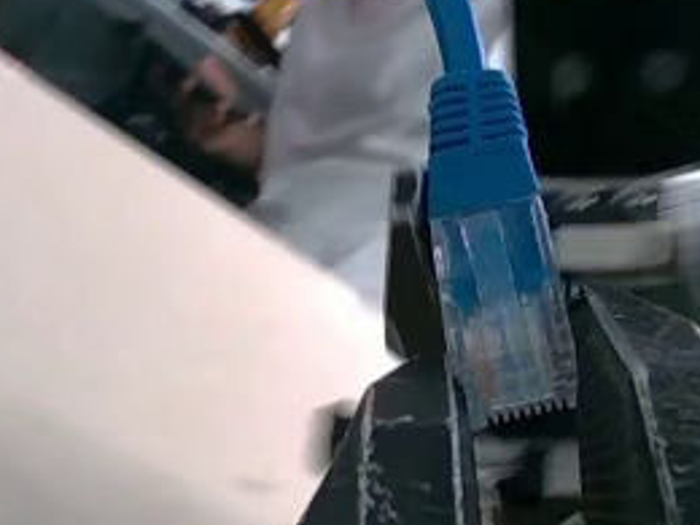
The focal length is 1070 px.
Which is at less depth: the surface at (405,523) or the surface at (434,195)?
The surface at (405,523) sits closer.
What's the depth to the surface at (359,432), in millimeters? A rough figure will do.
Around 76 millimeters.
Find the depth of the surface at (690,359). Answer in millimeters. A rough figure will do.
83 millimeters.
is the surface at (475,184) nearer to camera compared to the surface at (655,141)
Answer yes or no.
yes
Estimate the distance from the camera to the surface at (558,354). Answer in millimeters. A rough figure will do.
The camera is 95 millimeters from the surface at (558,354).
